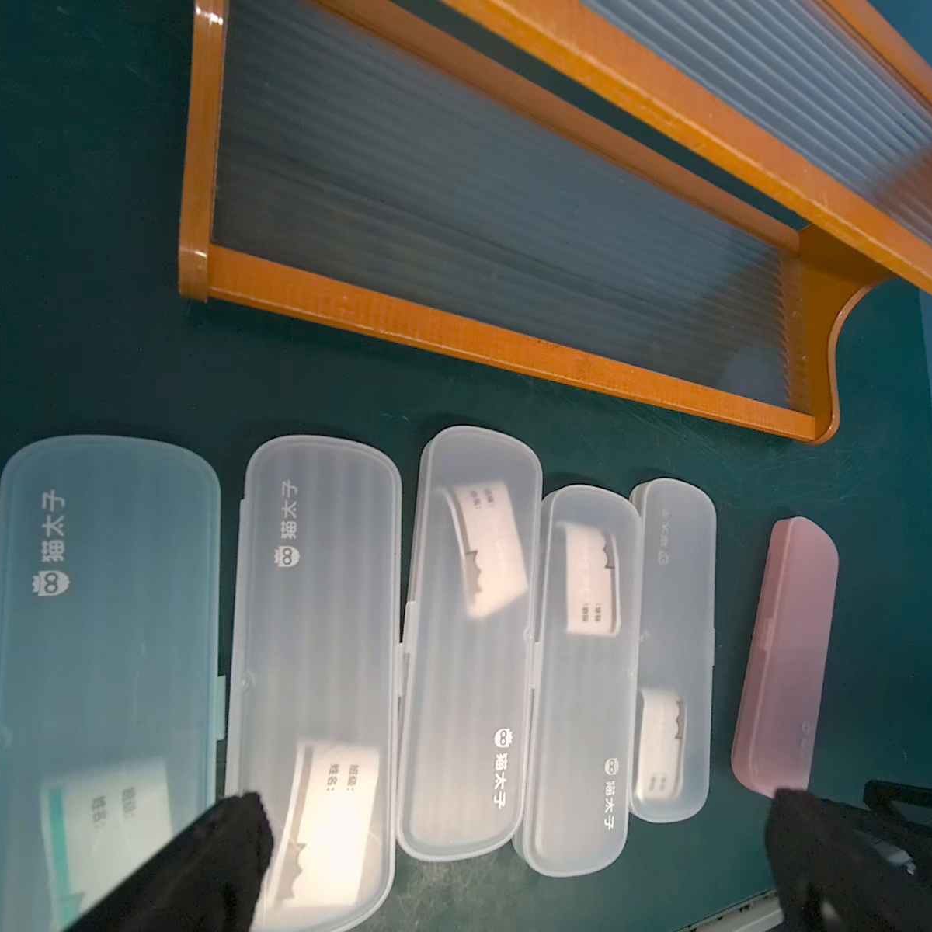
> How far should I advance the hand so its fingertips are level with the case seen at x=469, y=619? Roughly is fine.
0.16 metres
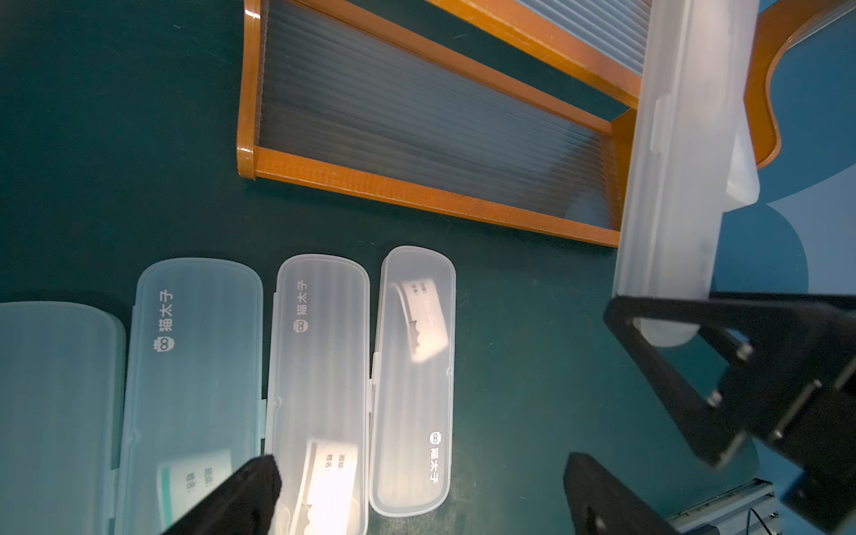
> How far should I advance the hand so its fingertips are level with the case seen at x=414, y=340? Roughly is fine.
0.15 metres
